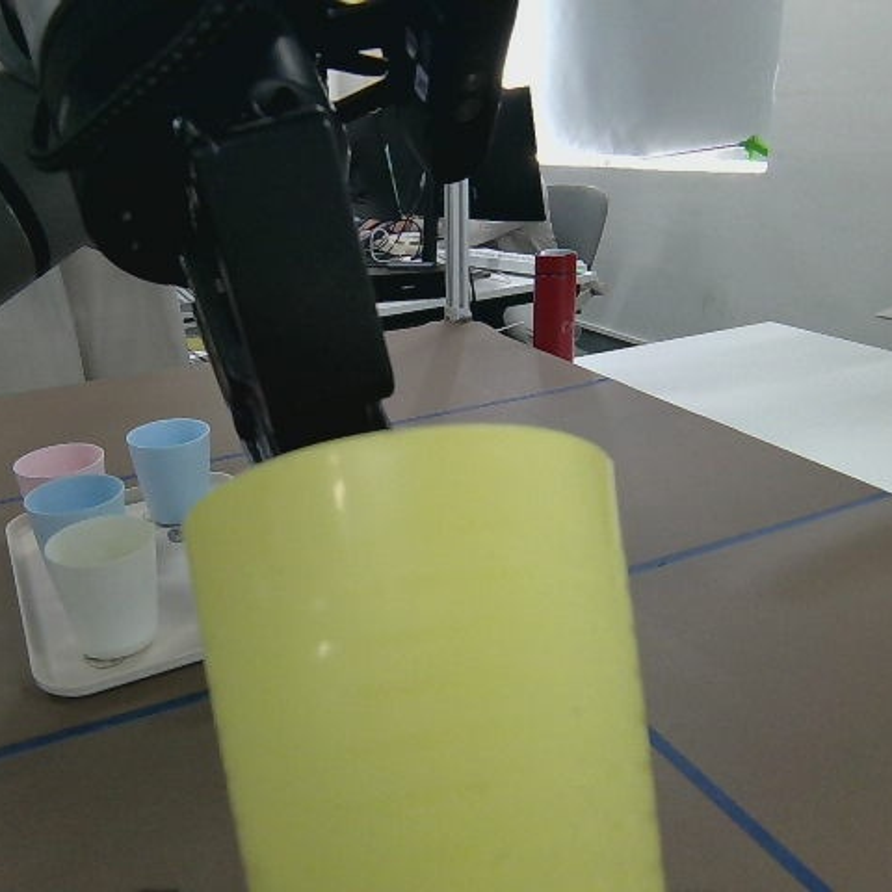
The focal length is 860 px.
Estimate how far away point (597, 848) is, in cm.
13.2
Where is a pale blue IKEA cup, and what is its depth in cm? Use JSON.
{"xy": [170, 446], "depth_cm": 76.9}
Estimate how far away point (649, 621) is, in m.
0.619
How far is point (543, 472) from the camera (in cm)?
14.1
